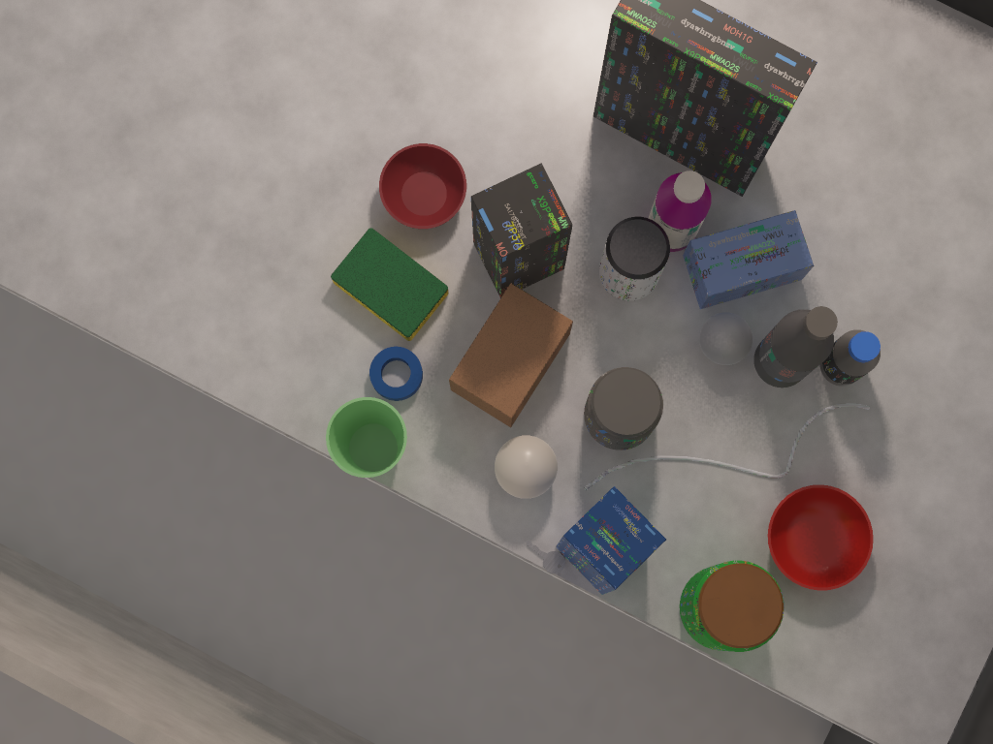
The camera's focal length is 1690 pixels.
depth at the can at (633, 258) ... 173 cm.
the box at (510, 355) camera distance ... 175 cm.
the cup at (366, 437) observed depth ... 182 cm.
pixel (581, 600) camera range ... 244 cm.
pixel (699, 242) z-depth ... 178 cm.
Euclidean the can at (633, 258)–the cup at (366, 437) ... 35 cm.
